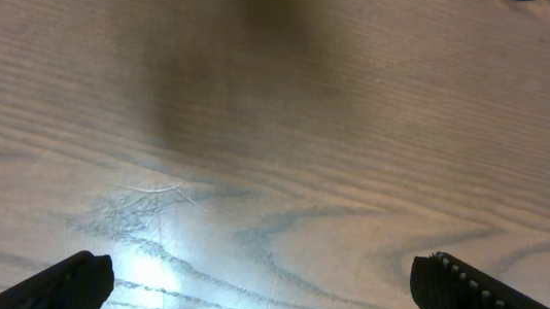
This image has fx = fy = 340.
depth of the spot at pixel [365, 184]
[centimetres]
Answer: 25.8 cm
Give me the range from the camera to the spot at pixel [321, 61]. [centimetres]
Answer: 24.8 cm
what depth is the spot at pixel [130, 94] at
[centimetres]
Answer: 22.1 cm
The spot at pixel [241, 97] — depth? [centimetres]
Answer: 23.6 cm
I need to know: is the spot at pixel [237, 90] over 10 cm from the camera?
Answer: yep
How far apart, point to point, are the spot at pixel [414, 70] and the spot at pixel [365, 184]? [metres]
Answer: 0.098 m
